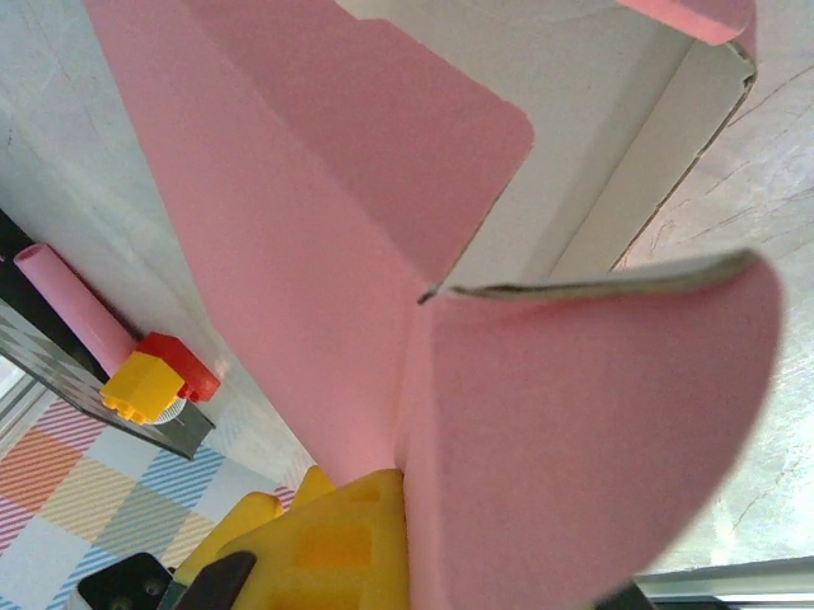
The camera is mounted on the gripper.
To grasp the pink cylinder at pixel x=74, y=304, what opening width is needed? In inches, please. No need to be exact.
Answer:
1
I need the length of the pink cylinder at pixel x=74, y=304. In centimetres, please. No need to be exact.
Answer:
10
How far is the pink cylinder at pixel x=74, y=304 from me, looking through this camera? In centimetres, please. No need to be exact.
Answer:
35
